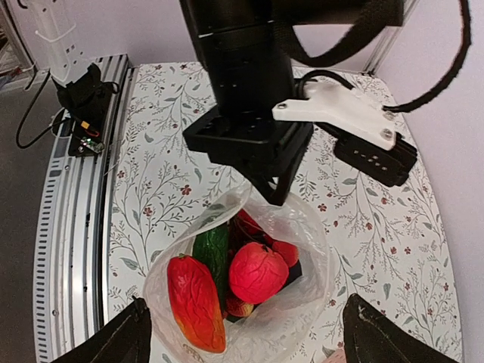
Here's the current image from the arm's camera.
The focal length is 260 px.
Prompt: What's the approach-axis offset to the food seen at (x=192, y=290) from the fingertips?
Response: about 0.093 m

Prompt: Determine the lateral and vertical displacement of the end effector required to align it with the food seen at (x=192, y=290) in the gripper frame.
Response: left: 0.047 m, then down: 0.099 m

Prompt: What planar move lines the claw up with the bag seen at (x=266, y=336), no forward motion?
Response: right: 0.036 m, then down: 0.285 m

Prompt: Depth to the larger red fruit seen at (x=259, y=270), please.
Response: about 0.253 m

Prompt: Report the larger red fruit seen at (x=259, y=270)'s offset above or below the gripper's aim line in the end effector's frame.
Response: down: 0.105 m

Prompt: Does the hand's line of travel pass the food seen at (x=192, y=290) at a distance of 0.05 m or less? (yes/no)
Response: no

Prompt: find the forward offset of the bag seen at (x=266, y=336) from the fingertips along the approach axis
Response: about 0.151 m

